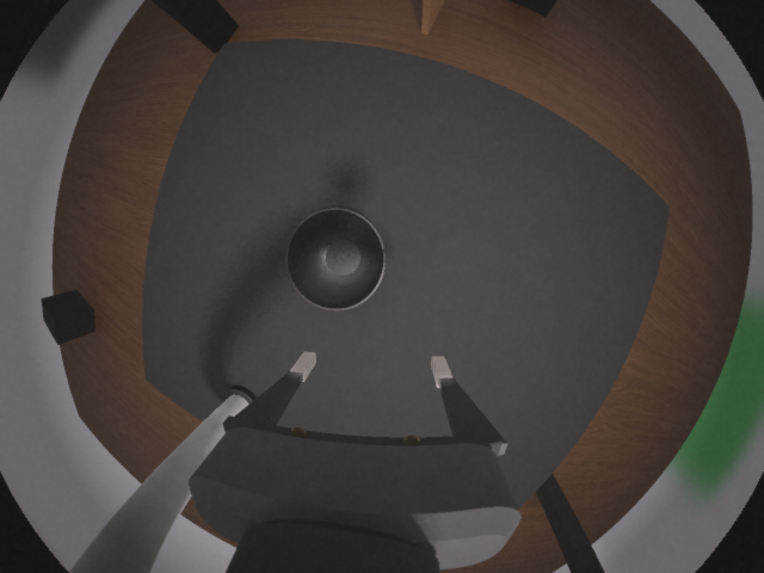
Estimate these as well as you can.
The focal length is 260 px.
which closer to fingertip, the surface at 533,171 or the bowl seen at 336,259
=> bowl seen at 336,259
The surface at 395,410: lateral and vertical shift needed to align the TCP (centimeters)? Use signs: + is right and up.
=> (+2.1, -25.2)
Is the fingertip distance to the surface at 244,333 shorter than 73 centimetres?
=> yes
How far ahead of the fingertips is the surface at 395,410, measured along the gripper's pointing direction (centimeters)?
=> 28.4
